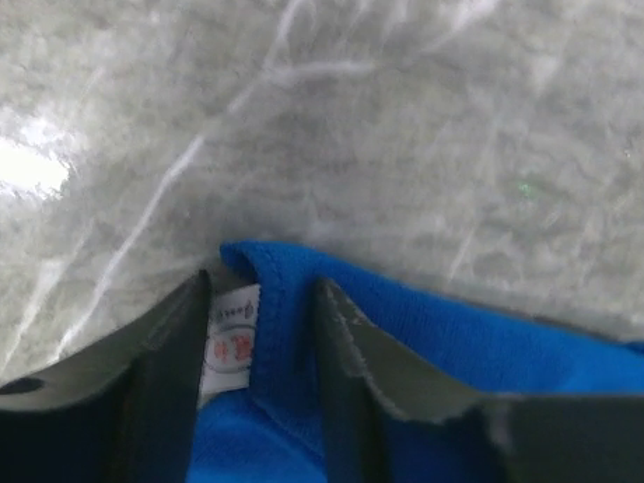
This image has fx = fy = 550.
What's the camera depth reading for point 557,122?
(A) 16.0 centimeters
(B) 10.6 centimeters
A
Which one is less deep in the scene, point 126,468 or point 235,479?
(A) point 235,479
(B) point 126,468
B
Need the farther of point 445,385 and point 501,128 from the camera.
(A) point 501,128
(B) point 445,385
A
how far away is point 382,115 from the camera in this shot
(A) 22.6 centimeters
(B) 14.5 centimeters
B
